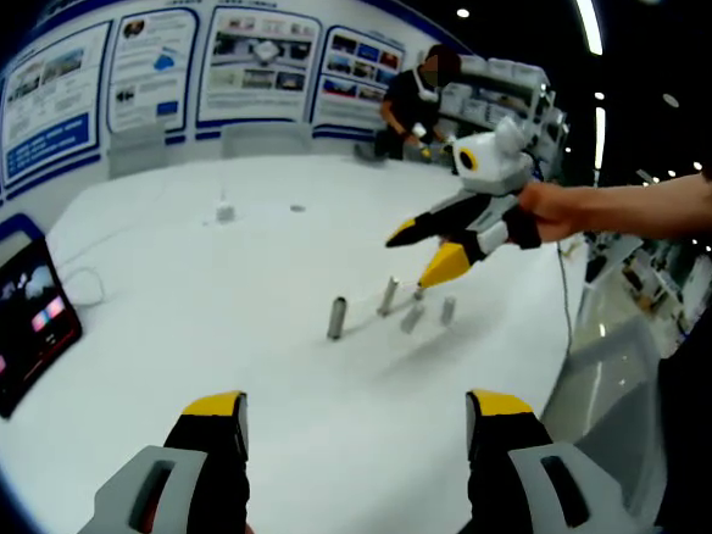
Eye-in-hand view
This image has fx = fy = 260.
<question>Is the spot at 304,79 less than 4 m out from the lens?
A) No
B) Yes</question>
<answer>B)</answer>
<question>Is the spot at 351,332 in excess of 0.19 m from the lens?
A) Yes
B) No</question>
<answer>A)</answer>
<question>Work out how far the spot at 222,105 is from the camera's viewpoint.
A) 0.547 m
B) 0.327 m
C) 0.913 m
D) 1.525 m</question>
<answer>D)</answer>
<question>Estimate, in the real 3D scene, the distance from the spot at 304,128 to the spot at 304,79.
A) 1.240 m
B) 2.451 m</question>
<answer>A)</answer>
